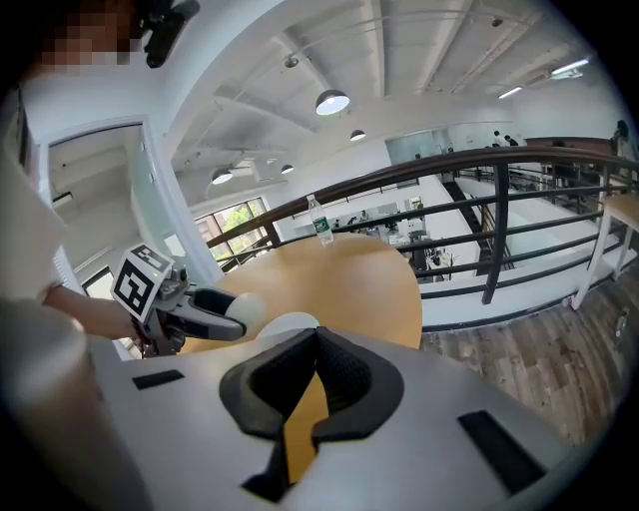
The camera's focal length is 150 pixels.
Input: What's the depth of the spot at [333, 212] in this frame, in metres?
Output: 6.161m
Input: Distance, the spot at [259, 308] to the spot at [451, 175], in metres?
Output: 7.770m
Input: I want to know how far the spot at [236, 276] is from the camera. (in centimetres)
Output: 76.7cm
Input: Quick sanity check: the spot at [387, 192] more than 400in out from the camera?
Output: no
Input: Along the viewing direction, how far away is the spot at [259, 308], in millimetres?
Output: 212mm
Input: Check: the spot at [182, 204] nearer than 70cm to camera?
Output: no
